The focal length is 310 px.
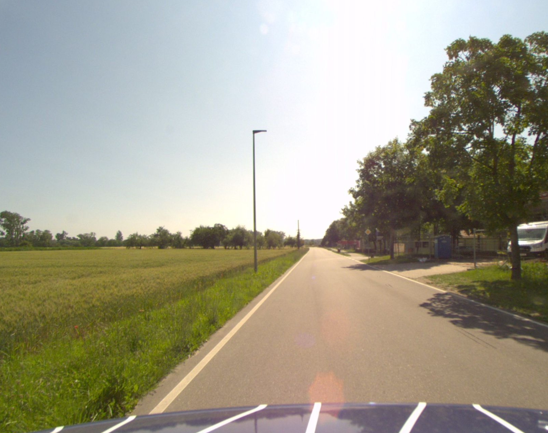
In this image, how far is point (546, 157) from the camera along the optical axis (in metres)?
8.32

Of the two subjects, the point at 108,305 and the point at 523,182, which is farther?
the point at 523,182

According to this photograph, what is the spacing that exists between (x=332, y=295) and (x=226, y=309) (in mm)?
3923

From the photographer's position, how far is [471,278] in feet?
38.6

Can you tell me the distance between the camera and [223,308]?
7647 mm

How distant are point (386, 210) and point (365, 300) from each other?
17625 mm

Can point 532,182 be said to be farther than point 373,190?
No

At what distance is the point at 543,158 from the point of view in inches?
336

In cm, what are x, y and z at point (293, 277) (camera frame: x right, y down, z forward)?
(120, 332, 1658)

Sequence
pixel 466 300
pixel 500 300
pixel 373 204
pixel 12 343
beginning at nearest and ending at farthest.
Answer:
pixel 12 343
pixel 500 300
pixel 466 300
pixel 373 204

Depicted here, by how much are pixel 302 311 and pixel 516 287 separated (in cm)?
725

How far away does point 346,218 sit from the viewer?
70.8 m

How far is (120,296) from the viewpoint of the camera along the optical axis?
28.5ft

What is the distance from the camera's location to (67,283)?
1256 centimetres

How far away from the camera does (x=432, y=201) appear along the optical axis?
25.6m

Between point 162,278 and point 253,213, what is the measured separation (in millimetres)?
7216

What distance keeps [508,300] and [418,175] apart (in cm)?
1744

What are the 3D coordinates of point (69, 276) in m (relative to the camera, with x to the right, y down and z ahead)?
(-8.89, 2.75, 15.06)

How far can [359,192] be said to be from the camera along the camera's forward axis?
80.6ft

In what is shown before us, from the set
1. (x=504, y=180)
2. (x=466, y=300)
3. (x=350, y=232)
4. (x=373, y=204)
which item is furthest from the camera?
(x=350, y=232)

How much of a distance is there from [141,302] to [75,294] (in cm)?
200

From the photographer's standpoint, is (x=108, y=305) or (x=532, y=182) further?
(x=532, y=182)

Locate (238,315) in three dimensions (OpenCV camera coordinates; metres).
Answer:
(-0.83, 2.50, 7.79)
